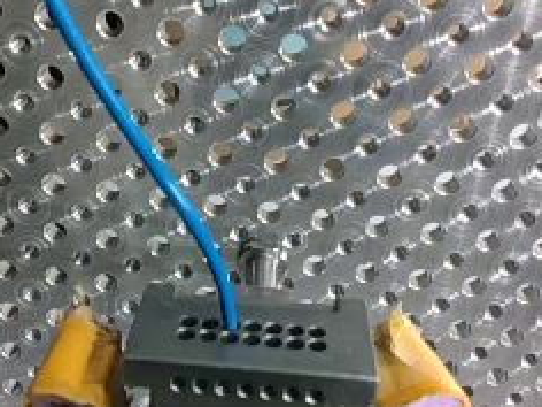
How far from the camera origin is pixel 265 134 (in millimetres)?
242

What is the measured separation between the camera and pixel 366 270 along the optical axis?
0.268 meters

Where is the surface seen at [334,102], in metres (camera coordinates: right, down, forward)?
(0.021, -0.034, 0.237)

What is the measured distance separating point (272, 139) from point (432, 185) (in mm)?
59

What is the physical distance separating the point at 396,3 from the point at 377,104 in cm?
3.3

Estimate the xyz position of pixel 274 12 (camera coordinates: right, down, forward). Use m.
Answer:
(0.001, -0.061, 0.225)

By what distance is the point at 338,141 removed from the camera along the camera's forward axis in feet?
0.797

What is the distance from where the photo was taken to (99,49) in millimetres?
231

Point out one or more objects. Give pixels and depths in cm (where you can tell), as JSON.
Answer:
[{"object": "thin post", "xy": [260, 258], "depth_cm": 25.6}, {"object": "grey metal connector", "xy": [251, 341]}, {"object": "blue cable", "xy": [129, 125]}]

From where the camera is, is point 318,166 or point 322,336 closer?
point 322,336

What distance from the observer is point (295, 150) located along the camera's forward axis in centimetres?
24.5

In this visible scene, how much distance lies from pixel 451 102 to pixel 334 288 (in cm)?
8.3

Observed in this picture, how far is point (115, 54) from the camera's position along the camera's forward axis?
0.231m

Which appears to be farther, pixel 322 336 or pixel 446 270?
pixel 446 270

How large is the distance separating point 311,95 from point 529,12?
71 millimetres

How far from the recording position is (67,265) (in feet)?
0.877

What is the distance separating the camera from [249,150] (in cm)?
24.5

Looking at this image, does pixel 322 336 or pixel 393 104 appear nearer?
pixel 322 336
